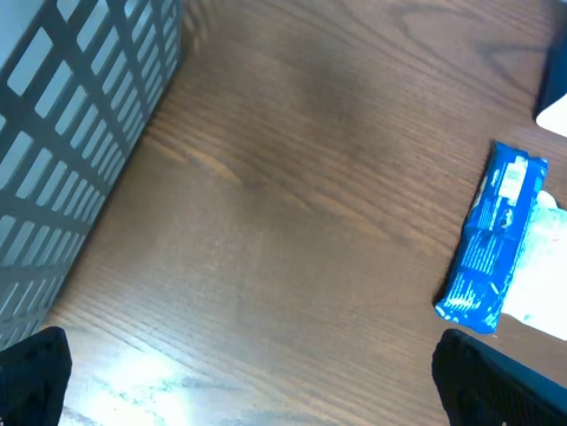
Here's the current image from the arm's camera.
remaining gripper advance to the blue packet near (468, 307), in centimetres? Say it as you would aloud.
twenty-two centimetres
